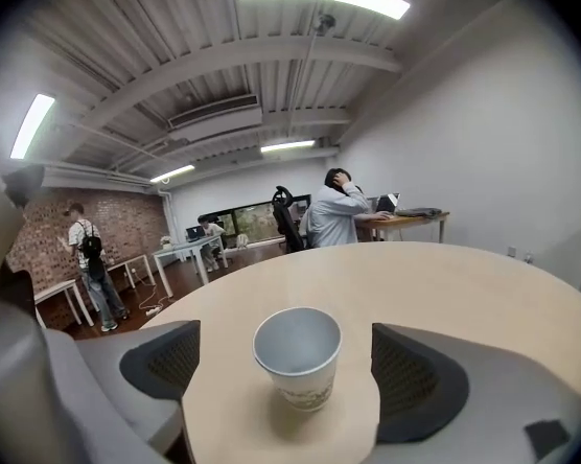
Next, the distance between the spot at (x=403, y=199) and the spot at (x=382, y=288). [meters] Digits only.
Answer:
2.65
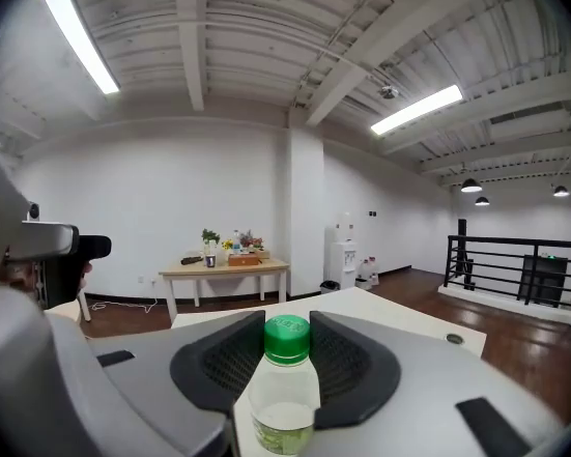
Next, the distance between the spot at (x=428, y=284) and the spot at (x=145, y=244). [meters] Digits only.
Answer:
5.11
